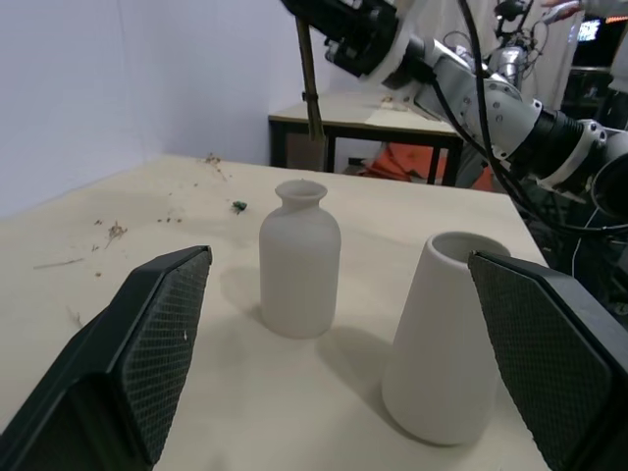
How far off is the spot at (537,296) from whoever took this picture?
7.4 cm
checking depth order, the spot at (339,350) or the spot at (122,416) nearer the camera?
the spot at (122,416)
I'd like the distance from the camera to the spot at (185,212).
57.3 cm
